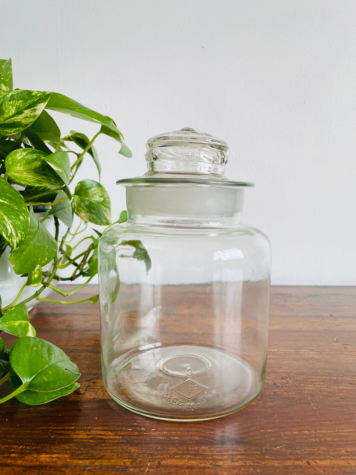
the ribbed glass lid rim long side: 112mm.
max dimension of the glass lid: 119mm.
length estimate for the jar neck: 101mm.
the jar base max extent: 139mm.
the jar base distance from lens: 444mm.
